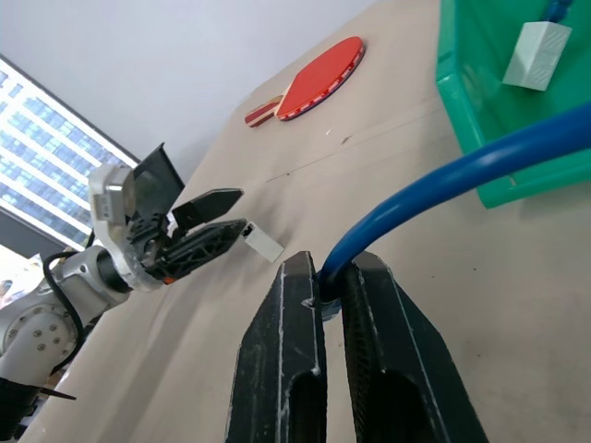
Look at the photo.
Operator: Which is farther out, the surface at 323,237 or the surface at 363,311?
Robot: The surface at 323,237.
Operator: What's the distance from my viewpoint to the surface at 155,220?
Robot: Approx. 13.2 inches.
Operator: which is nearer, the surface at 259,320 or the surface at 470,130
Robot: The surface at 259,320.
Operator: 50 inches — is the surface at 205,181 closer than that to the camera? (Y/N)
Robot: Y.
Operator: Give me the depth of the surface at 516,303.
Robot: Approx. 6.0 inches.
